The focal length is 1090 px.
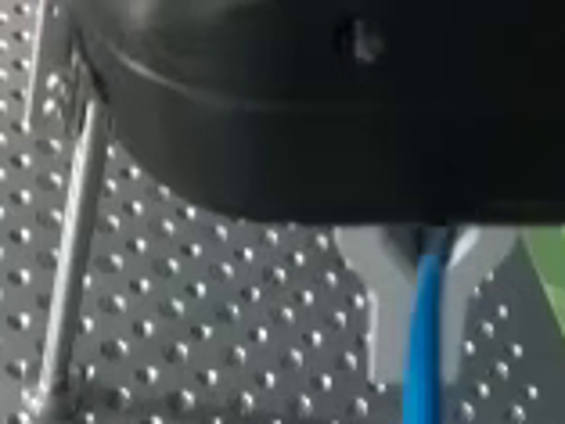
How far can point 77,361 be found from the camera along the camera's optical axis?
349mm

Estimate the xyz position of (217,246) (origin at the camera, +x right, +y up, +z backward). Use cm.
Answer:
(-2.4, -1.3, -40.6)

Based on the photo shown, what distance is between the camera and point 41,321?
0.357 meters

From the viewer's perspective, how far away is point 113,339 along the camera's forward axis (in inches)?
14.16

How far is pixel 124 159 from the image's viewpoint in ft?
1.408

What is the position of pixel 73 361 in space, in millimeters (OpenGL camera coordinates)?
(-67, -48, -349)

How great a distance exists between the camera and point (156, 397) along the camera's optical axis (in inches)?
13.63

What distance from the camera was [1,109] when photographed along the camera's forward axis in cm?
43.6

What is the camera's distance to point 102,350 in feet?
1.170

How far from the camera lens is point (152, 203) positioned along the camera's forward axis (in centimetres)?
41.4

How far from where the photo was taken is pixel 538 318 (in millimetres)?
421
